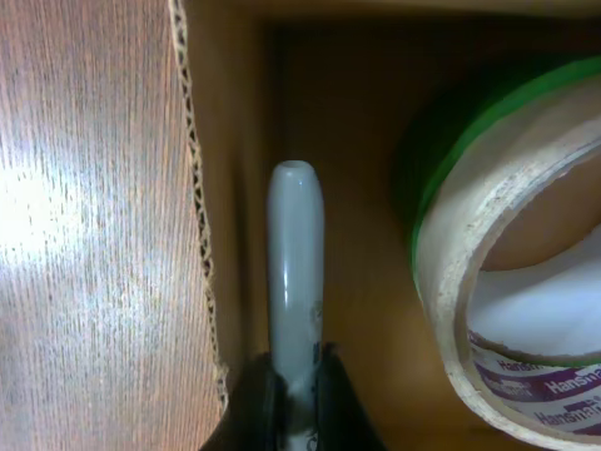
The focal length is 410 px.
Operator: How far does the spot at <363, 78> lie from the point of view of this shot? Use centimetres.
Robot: 13.9 centimetres
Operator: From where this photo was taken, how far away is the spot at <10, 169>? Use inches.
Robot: 6.4 inches
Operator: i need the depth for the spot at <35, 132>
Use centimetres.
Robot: 15.5 centimetres
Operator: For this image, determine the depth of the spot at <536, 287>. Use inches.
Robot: 5.9 inches
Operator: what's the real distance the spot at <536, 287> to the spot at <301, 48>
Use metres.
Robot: 0.121 metres
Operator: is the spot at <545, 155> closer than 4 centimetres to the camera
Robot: no
